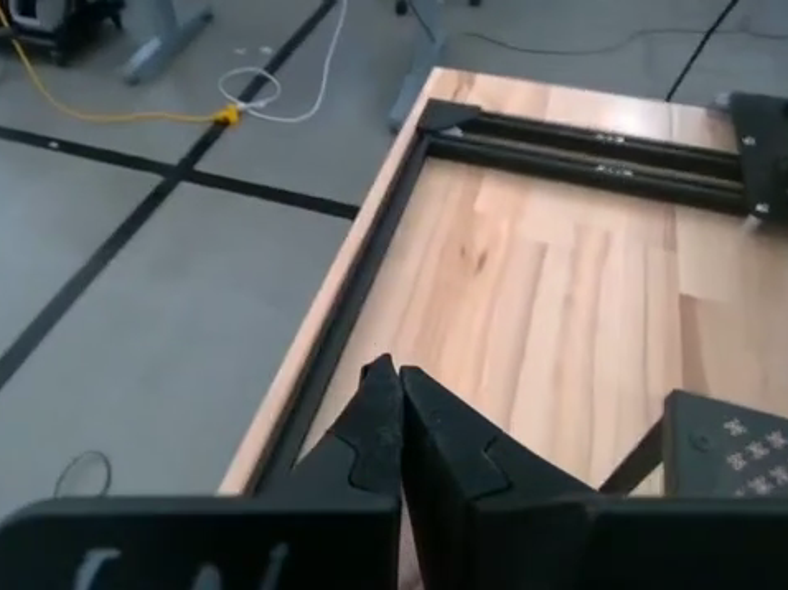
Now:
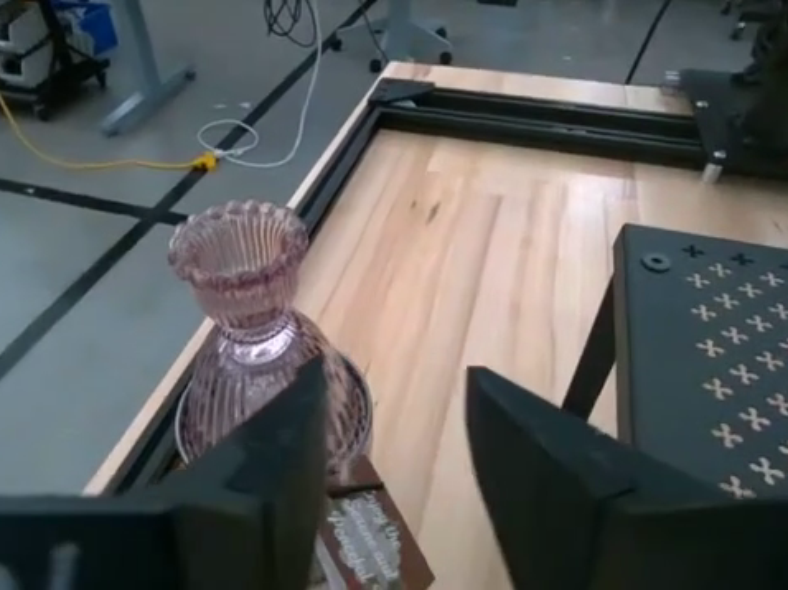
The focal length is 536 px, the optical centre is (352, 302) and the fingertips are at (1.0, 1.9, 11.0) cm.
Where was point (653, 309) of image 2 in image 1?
[697, 491]
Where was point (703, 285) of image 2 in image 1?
[739, 467]
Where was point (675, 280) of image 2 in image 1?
[717, 461]
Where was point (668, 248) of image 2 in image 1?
[712, 421]
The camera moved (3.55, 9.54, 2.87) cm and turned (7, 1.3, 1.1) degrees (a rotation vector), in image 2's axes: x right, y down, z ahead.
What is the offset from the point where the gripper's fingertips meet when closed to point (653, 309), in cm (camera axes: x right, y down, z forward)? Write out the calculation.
Same point in image 1: (697, 491)
Lens distortion: small
Corrected for the turn = (697, 491) rotated by (-7, -1.3, -1.1) degrees = (702, 558)
Shift in y = 558 − 309 = 249 px
Pixels from centre = 558 − 302 = 256 px
Depth = (focal length × move down − pixels from centre × move ahead) / shift = (536 × 9.54 − 256 × 2.87) / 249 = (5113.44 − 734.72) / 249 = 4378.72 / 249 = 17.6 cm
Right of the camera = (x − centre x) × depth / focal length = (653 − 352) × 17.6 / 536 = 9.9 cm
Down from the camera = (y − centre y) × depth / focal length = (309 − 302) × 17.6 / 536 = 0.2 cm
From the fingertips = (right, down, depth) − fingertips = (9.9, 0.2, 17.6) − (1.0, 1.9, 11.0) = (8.9, -1.7, 6.6) cm
Between the fingers? no
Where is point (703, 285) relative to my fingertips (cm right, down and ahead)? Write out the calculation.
Same point in image 1: (739, 467)
Lens distortion: small
Corrected for the turn = (739, 467) rotated by (-7, -1.3, -1.1) degrees = (742, 531)
Shift in y = 531 − 285 = 246 px
Pixels from centre = 531 − 302 = 229 px
Depth = (focal length × move down − pixels from centre × move ahead) / shift = (536 × 9.54 − 229 × 2.87) / 246 = (5113.44 − 657.23) / 246 = 4456.21 / 246 = 18.1 cm
Right of the camera = (x − centre x) × depth / focal length = (703 − 352) × 18.1 / 536 = 11.9 cm
Down from the camera = (y − centre y) × depth / focal length = (285 − 302) × 18.1 / 536 = -0.6 cm
From the fingertips = (right, down, depth) − fingertips = (11.9, -0.6, 18.1) − (1.0, 1.9, 11.0) = (10.9, -2.5, 7.1) cm
Between the fingers? no
